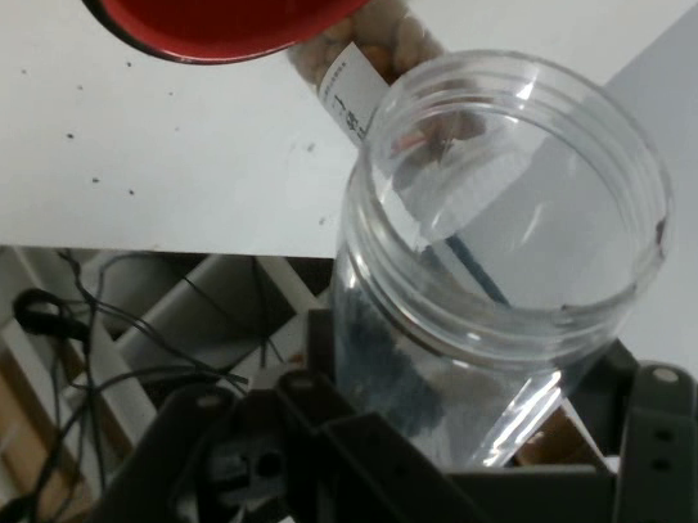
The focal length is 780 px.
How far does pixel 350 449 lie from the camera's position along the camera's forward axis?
0.111m

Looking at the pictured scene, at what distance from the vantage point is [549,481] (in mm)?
117

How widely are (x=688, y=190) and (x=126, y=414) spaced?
75.0 cm

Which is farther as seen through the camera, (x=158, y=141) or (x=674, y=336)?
(x=674, y=336)

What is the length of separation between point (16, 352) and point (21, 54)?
1498mm

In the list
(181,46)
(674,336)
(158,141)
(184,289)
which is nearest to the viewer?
(181,46)

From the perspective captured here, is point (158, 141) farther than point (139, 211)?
No

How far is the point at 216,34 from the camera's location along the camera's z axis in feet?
0.844

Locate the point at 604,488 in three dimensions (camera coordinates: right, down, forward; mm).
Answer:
(37, 33, 115)

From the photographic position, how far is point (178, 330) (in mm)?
1495

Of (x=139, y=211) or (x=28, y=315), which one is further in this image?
(x=28, y=315)

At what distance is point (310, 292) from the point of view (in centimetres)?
132.5

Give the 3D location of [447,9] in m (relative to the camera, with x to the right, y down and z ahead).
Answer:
(0.059, -0.151, 0.467)

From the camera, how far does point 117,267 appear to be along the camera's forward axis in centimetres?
157.5

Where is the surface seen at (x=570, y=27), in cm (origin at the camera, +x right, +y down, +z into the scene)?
(17.3, -18.4, 61.8)

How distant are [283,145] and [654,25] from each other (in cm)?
45.3

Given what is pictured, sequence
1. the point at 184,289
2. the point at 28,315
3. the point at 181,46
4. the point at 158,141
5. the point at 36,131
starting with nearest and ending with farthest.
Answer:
the point at 181,46
the point at 36,131
the point at 158,141
the point at 28,315
the point at 184,289

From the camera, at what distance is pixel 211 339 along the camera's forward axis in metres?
1.529

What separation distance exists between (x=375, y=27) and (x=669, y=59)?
2.469 ft

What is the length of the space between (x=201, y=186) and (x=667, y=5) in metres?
0.502

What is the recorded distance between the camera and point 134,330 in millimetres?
1475

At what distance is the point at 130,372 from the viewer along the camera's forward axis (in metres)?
0.876

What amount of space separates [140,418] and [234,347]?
2.270 feet
